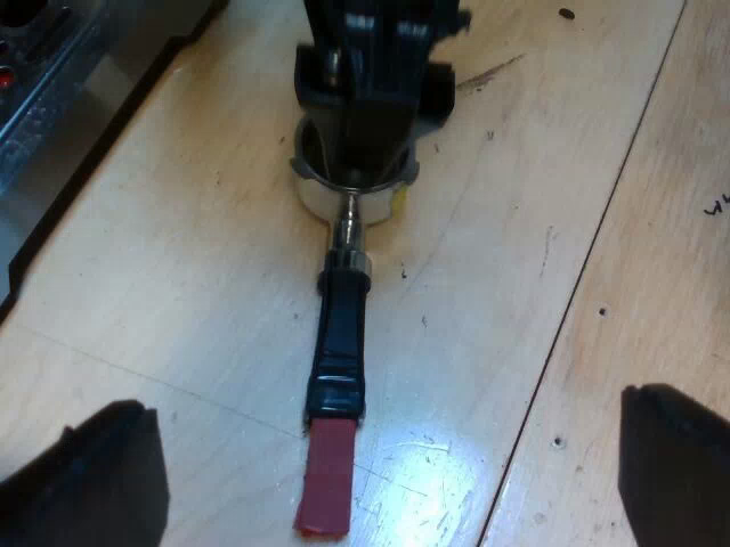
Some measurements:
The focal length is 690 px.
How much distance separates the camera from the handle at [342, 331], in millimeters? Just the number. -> 319
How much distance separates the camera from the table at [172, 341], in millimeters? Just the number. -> 335
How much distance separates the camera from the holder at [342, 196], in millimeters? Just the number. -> 320
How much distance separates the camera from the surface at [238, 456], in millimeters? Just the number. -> 314
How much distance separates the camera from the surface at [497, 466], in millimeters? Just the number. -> 313
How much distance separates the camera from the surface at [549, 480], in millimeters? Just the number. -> 311
